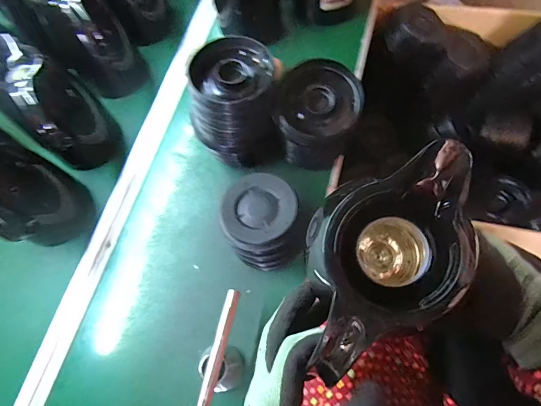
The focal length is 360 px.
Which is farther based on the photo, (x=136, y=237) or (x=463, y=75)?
(x=463, y=75)

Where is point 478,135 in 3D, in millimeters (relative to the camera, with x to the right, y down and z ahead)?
(463, -150, 792)

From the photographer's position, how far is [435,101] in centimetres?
83.6

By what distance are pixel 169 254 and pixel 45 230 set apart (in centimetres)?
19.8

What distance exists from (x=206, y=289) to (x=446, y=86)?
2.265 feet

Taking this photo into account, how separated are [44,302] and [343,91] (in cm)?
92.0

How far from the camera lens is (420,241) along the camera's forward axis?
210mm

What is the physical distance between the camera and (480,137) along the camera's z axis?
78.1cm

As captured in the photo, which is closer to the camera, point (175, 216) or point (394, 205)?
point (394, 205)

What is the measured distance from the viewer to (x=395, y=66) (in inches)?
32.96

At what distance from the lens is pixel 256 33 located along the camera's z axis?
2.279 ft

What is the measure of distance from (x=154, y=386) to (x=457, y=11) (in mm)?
942

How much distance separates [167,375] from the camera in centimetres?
52.3

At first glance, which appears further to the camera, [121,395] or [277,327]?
[121,395]

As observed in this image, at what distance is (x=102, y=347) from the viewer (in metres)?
0.54

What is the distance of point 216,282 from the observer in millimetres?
559

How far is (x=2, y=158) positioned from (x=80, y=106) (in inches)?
5.90

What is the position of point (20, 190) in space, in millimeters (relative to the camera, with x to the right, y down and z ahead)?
(-369, -18, 526)

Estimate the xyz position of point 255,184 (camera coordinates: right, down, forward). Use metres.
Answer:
(-0.022, -0.028, 0.531)

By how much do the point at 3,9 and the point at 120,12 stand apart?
0.20m

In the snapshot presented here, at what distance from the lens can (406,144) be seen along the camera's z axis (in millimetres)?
891

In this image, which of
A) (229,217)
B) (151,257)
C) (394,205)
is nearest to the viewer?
(394,205)

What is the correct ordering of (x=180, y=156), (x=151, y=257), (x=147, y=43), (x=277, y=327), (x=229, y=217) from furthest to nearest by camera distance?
(x=147, y=43) > (x=180, y=156) > (x=151, y=257) > (x=229, y=217) > (x=277, y=327)
